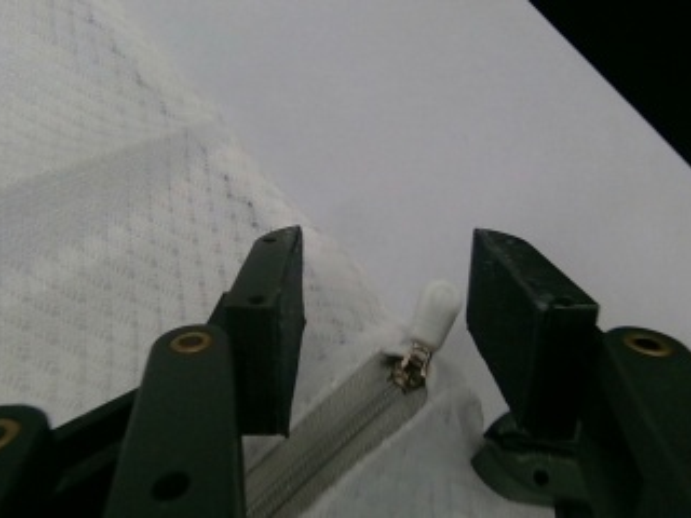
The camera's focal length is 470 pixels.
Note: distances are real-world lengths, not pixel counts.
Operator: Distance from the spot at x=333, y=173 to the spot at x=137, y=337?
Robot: 4.0 inches
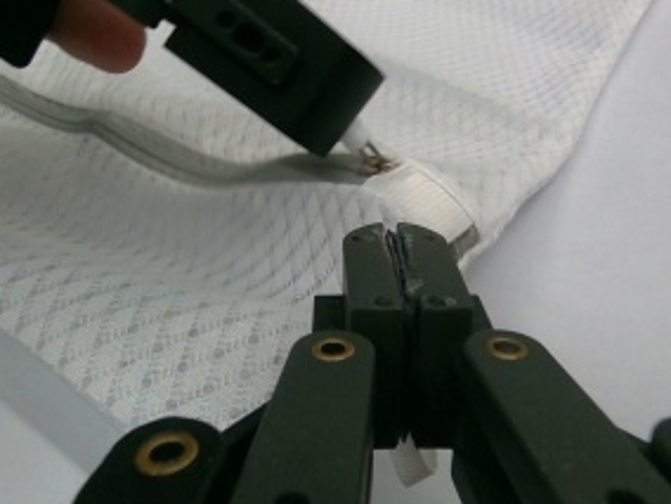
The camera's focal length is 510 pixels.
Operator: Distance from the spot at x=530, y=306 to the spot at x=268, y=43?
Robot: 4.6 inches
